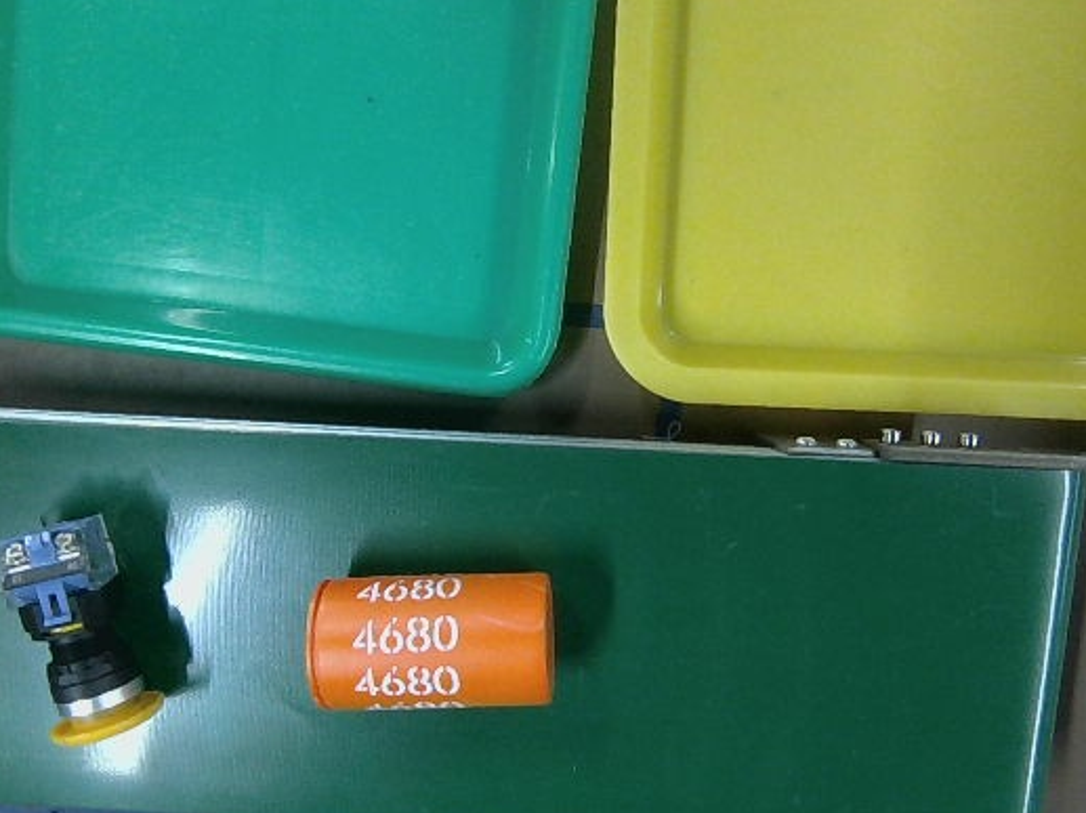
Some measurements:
How long do you think the orange cylinder at (x=391, y=639) is? Measure in cm.
8.2 centimeters
Does a 3 centimeters opening suffice to grasp the orange cylinder at (x=391, y=639) across its width? Yes or no?
no
Which one's nearer, the orange cylinder at (x=391, y=639) or the green tray at (x=322, y=181)?
the orange cylinder
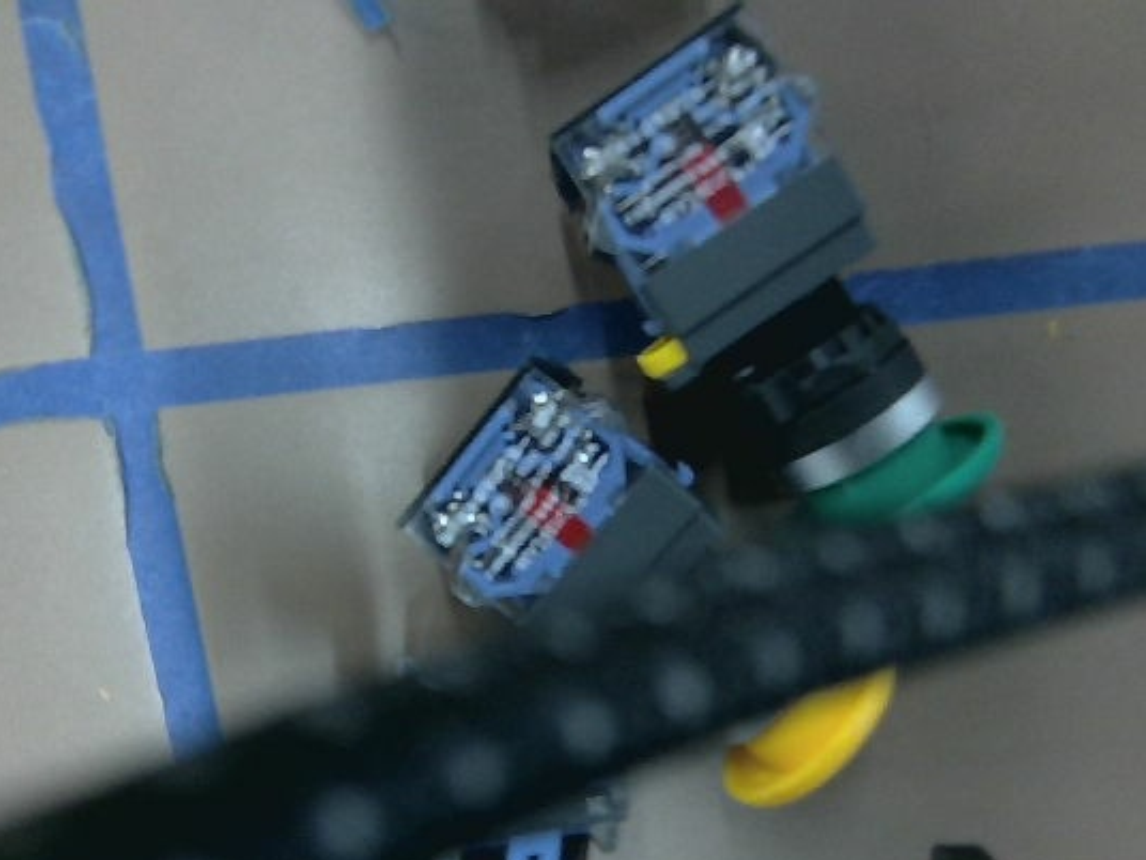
How long do you think the yellow cap at (x=817, y=736) is? Measure in cm.
3.1 centimeters
Does a 2.8 centimeters opening suffice to grasp the yellow cap at (x=817, y=736) across its width? Yes or no?
yes
